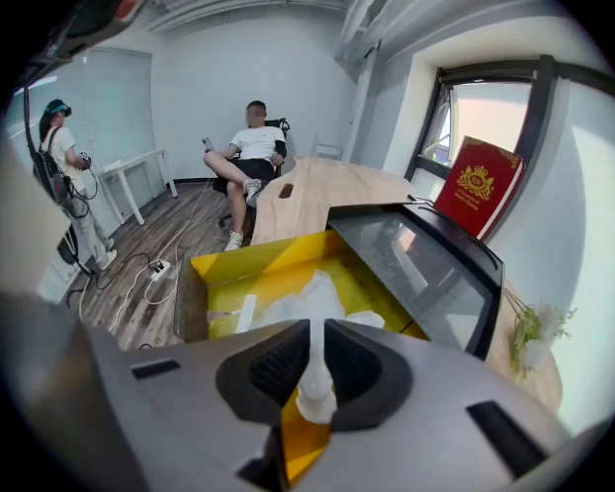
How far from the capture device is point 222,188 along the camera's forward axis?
1063mm

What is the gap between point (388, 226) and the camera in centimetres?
18.8

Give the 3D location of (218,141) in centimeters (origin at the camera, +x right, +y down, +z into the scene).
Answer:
(-139.6, -161.0, 184.2)

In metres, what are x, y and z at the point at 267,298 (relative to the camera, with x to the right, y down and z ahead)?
(-0.045, 0.059, 0.158)

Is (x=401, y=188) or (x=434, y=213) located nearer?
(x=434, y=213)

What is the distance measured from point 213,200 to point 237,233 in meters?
1.092

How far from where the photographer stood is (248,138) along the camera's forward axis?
1.212m

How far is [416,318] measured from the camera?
0.094 metres

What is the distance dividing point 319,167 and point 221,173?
65.6 cm

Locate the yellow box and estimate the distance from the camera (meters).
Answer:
(251, 258), 0.160 meters

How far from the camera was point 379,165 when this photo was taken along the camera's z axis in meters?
1.220

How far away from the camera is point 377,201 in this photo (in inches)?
16.72

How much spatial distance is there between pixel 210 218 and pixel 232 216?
64.8 centimetres

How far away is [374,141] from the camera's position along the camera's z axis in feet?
4.309

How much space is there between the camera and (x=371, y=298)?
6.57 inches

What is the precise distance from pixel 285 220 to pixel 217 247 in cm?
114.9

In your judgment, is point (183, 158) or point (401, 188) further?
point (183, 158)

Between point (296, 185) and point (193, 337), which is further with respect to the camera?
point (296, 185)
